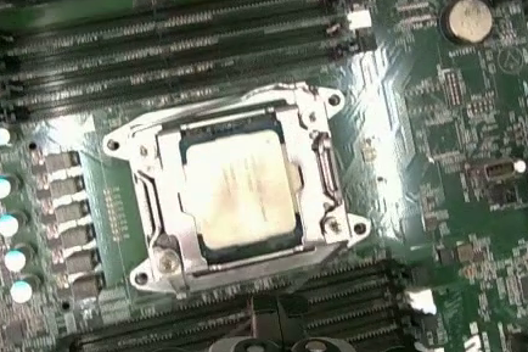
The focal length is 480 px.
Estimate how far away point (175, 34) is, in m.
0.200
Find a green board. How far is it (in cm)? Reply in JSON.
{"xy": [445, 137], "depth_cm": 21.3}
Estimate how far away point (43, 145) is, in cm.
19.5
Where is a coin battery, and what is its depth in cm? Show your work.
Location: (465, 18)
Endpoints: (442, 11), (492, 28)
Span in the image = √((492 − 442)² + (28 − 11)²) = 53 px
Real span ≈ 2.3 cm
Distance from the camera = focal length × real span ÷ span in the image = 480 × 2.3 ÷ 53 = 20.8 cm
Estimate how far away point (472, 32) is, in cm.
20.8
